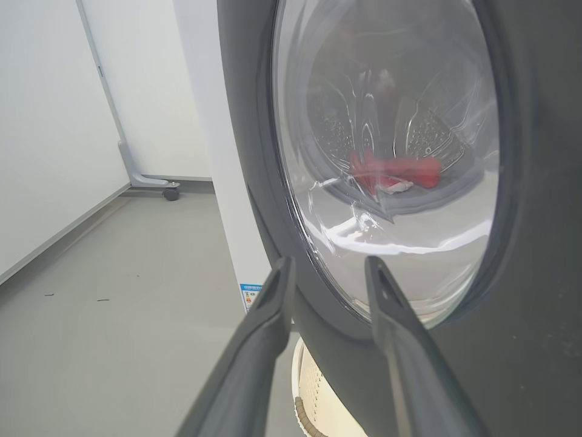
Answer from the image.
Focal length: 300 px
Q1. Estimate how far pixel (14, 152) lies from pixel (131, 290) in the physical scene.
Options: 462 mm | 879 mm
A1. 462 mm

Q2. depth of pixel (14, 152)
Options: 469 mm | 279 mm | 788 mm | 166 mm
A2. 788 mm

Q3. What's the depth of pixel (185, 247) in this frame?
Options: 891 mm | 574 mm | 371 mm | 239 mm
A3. 891 mm

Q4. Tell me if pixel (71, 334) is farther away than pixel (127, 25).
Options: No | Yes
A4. No

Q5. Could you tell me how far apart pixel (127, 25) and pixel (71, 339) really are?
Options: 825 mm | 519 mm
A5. 825 mm

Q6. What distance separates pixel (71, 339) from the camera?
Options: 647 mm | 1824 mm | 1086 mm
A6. 647 mm

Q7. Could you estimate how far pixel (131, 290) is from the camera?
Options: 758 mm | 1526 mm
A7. 758 mm

